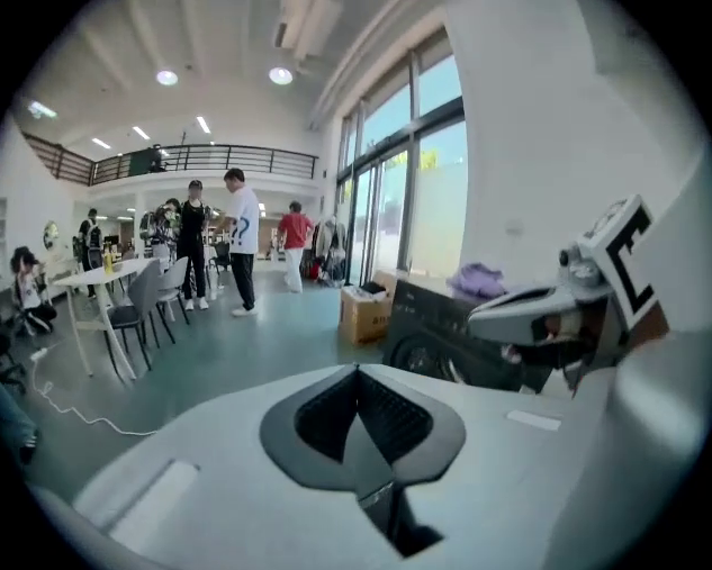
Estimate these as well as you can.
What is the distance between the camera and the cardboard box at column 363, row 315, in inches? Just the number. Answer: 61.4
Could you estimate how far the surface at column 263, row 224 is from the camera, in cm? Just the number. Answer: 523.1
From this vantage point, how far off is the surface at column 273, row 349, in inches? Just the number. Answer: 55.7
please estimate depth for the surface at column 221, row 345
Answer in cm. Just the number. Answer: 128.1
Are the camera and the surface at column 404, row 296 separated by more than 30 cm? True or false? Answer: true
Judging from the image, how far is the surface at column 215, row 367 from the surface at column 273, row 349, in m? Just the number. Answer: 0.524
